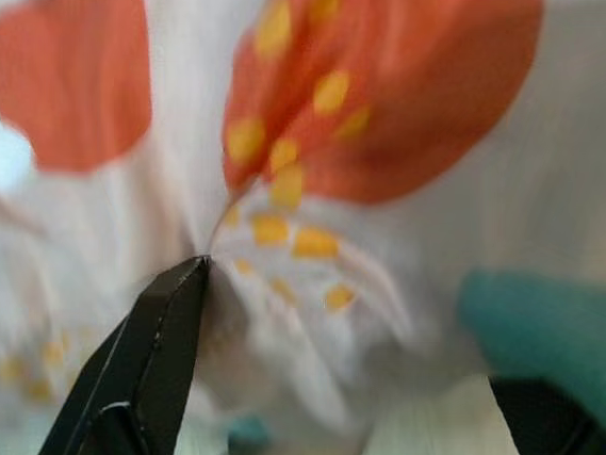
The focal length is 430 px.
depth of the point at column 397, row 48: 69 mm
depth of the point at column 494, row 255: 76 mm
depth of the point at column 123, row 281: 103 mm
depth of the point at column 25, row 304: 108 mm
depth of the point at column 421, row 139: 75 mm
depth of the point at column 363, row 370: 89 mm
